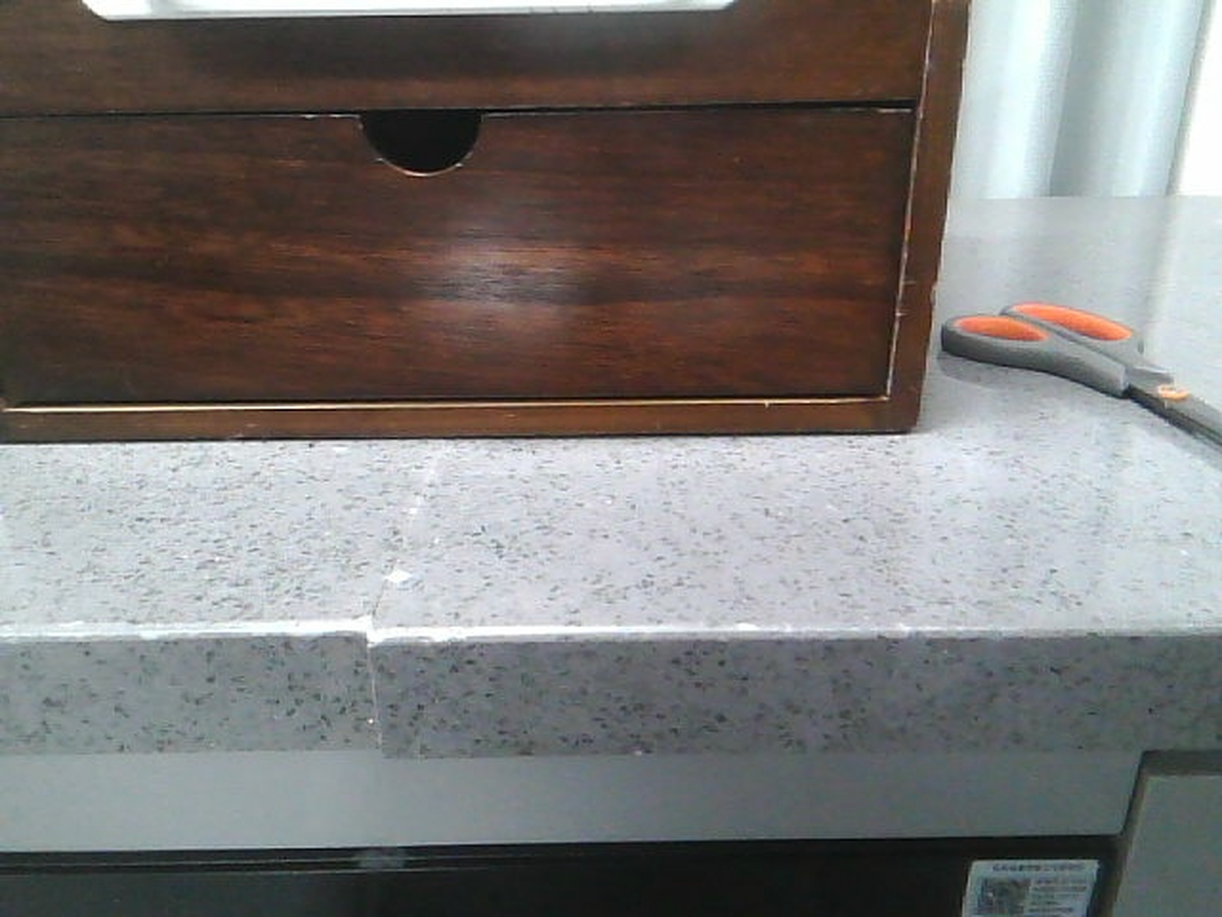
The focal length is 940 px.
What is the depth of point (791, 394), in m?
0.34
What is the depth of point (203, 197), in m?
0.32
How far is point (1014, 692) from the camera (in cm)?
24.3
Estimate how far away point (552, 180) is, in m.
0.31
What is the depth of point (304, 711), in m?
0.25
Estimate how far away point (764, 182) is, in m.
0.31
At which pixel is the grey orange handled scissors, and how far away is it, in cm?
(1014, 335), 43.7 cm
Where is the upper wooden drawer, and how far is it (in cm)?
(56, 56), 30.0 cm
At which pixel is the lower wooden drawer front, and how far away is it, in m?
(149, 258), 0.325 m
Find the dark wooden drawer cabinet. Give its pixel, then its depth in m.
(736, 222), 0.318 m
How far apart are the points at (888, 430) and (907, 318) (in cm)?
4.2
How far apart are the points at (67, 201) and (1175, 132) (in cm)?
85.9
